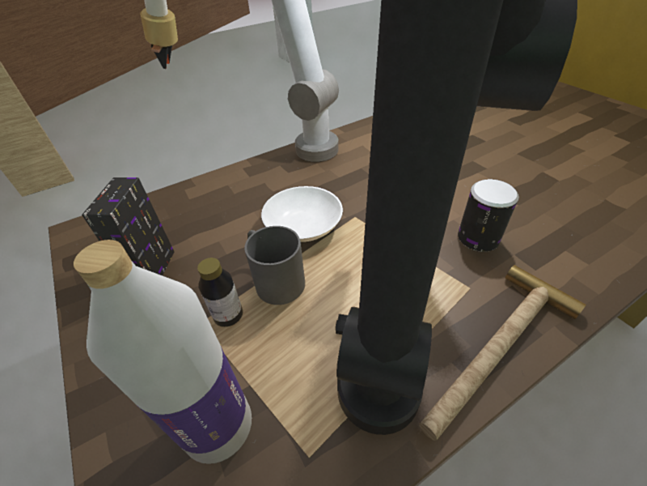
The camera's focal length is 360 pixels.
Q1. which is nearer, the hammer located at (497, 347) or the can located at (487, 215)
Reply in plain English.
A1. the hammer

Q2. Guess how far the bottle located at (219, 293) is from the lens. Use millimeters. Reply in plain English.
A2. Roughly 500 mm from the viewpoint.

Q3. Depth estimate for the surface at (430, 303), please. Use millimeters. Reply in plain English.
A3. 570 mm.

